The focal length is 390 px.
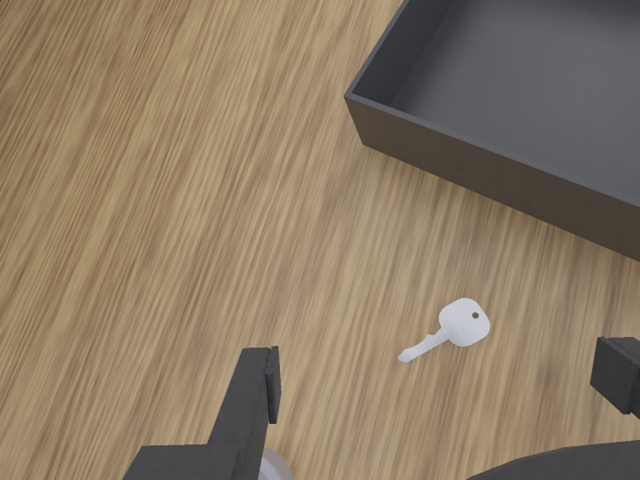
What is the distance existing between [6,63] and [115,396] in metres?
0.438

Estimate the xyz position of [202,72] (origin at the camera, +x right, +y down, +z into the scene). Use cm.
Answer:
(-11.2, -15.9, 36.7)

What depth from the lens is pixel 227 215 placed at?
0.314m

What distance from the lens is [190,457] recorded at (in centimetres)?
7.1

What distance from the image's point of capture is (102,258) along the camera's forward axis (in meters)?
0.342

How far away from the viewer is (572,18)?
0.883ft

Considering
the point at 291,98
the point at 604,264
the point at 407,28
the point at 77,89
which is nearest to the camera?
the point at 604,264

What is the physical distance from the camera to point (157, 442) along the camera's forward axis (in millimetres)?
279

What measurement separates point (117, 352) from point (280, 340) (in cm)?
14.1

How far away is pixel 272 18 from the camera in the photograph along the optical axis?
35.9cm

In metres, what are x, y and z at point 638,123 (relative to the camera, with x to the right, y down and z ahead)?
(0.196, -0.072, 0.238)

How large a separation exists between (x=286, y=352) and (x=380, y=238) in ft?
0.336

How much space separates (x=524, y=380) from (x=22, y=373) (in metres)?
0.391

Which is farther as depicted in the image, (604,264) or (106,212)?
(106,212)

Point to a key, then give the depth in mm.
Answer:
[453,328], 237 mm

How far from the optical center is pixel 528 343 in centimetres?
22.7

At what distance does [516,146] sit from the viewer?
25.7 centimetres
